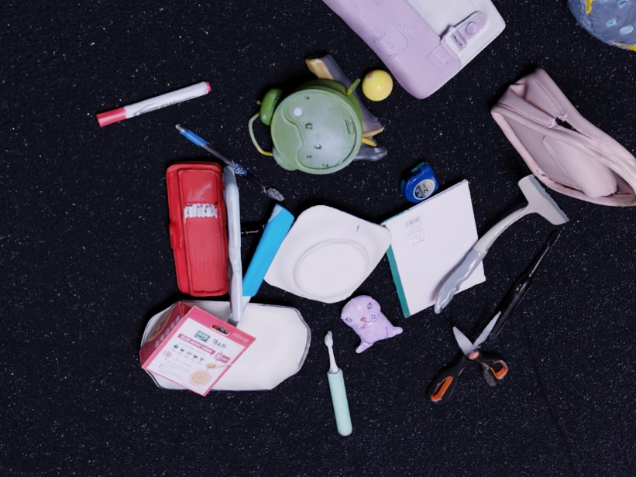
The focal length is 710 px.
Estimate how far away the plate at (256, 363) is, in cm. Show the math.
Opposite edges: (141, 340), (310, 344)
True span ≈ 25.9 cm
Apparent span = √((310 - 141)² + (344 - 340)²) = 169 px
Distance = focal length · true span / apparent span = 710 · 25.9 / 169 = 108.8 cm
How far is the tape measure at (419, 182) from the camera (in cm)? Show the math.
Opposite edges: (402, 195), (434, 172)
True span ≈ 5.7 cm
Apparent span = √((434 - 402)² + (195 - 172)²) = 39 px
Distance = focal length · true span / apparent span = 710 · 5.7 / 39 = 103.8 cm
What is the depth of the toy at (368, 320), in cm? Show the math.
Opposite edges: (357, 296), (379, 340)
True span ≈ 7.9 cm
Apparent span = √((379 - 357)² + (340 - 296)²) = 49 px
Distance = focal length · true span / apparent span = 710 · 7.9 / 49 = 114.5 cm
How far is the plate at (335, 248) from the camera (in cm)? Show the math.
Opposite edges: (350, 213), (306, 298)
True span ≈ 14.0 cm
Apparent span = √((350 - 306)² + (298 - 213)²) = 96 px
Distance = focal length · true span / apparent span = 710 · 14.0 / 96 = 103.5 cm
